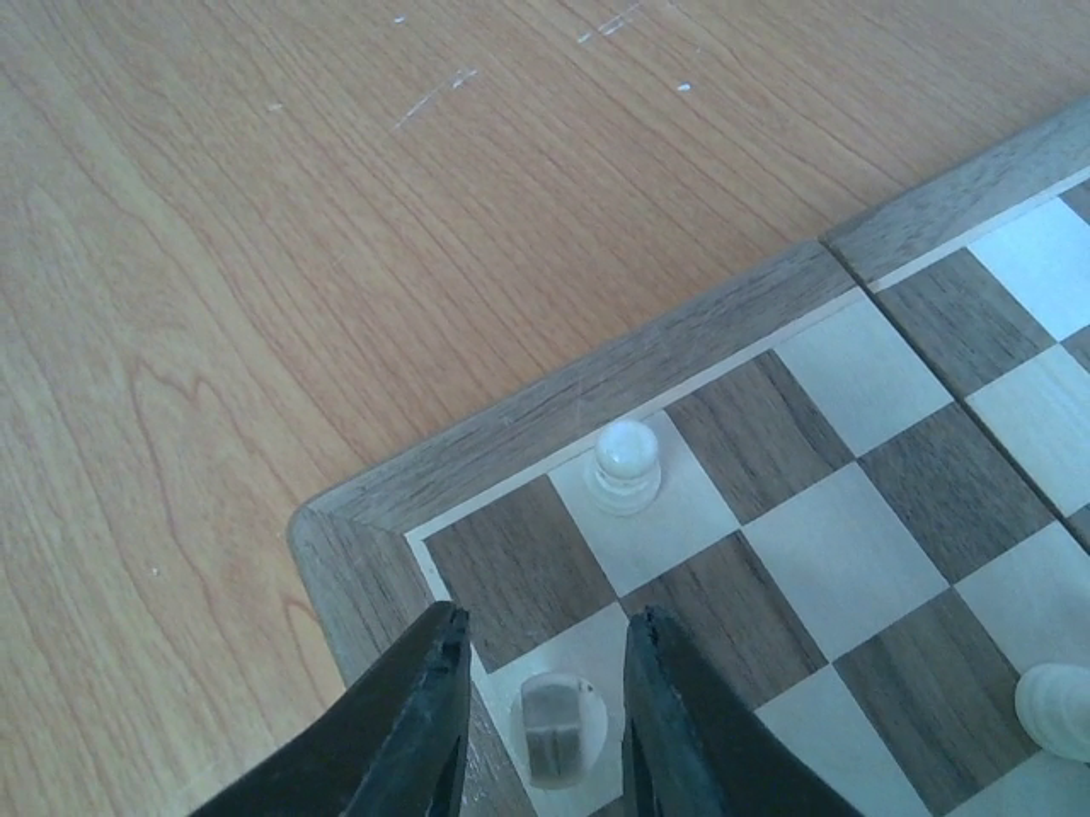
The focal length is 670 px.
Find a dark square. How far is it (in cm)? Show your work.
Position in the image: (516, 562)
Opposite edges: (482, 507), (553, 635)
Size in pixels = √((553 − 482)² + (635 − 507)²) = 146 px
Real size ≈ 3.0 cm
Distance = focal length × real size / size in pixels = 670 × 3.0 / 146 = 13.8 cm
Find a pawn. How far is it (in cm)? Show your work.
Position in the image: (1053, 690)
Opposite edges: (1052, 664), (1052, 753)
Size in pixels = 753 − 664 = 89 px
Real size ≈ 1.5 cm
Distance = focal length × real size / size in pixels = 670 × 1.5 / 89 = 11.3 cm
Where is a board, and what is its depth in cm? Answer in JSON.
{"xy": [864, 531], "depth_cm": 13.8}
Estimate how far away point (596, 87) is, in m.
0.220
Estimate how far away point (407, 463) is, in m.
0.148
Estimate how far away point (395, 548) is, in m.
0.142
